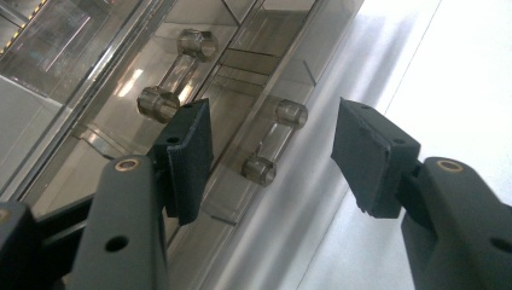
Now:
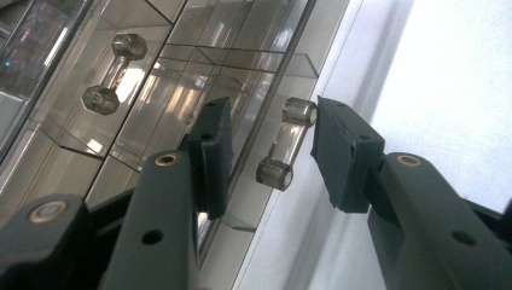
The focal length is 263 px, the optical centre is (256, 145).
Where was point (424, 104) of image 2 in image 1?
[509, 145]
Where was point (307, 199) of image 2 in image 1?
[363, 236]
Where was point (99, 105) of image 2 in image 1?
[155, 110]
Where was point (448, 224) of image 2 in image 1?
on the gripper
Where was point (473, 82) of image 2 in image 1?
out of view
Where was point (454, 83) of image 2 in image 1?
out of view
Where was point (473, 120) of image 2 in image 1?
out of view
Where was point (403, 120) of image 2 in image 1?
[483, 159]
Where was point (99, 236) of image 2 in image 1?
on the gripper
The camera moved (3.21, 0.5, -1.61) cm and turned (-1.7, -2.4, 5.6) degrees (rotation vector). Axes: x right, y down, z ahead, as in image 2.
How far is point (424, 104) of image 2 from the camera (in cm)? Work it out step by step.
Match in image 1: (509, 145)
Lens distortion: small
Without the rotation = (509, 145) rotated by (1.7, 2.4, -5.6) degrees = (530, 111)
Disparity in x = 530 - 424 = 106 px
Pixels from centre = 530 - 256 = 274 px
Depth = (focal length * move right - pixels from centre * move ahead) / disparity = (263 * 3.21 - 274 * (-1.61)) / 106 = (844.23 - (-441.14)) / 106 = 1285.37 / 106 = 12.1 cm
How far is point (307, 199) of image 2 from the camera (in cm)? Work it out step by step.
Match in image 1: (363, 236)
Lens distortion: small
Without the rotation = (363, 236) rotated by (1.7, 2.4, -5.6) degrees = (383, 218)
Disparity in x = 383 - 307 = 76 px
Pixels from centre = 383 - 256 = 127 px
Depth = (focal length * move right - pixels from centre * move ahead) / disparity = (263 * 3.21 - 127 * (-1.61)) / 76 = (844.23 - (-204.47)) / 76 = 1048.7 / 76 = 13.8 cm
